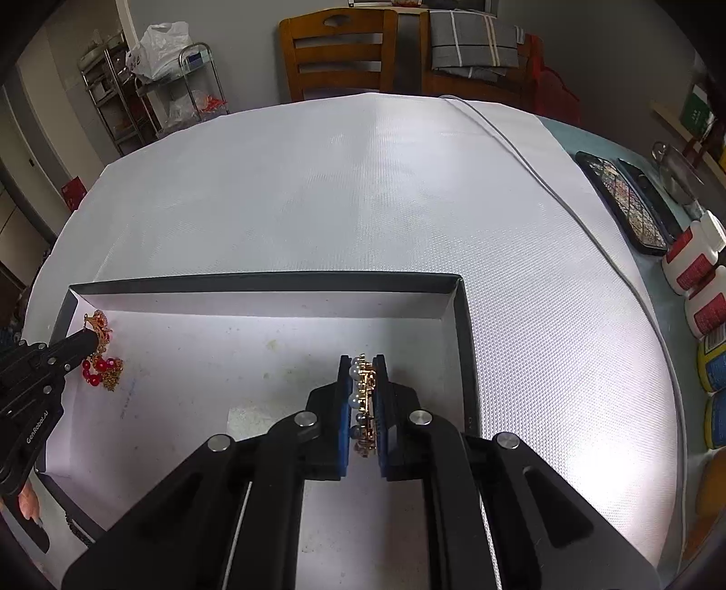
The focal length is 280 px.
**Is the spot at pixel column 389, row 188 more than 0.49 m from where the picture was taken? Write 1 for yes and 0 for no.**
0

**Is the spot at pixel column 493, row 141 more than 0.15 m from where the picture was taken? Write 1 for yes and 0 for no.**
1

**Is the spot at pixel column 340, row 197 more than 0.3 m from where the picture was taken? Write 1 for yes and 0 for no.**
0

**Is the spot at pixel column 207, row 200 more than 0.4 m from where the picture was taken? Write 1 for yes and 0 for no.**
0

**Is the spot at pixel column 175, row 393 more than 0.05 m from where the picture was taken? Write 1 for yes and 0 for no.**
1

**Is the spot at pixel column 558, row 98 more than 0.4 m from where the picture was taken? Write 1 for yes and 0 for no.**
1

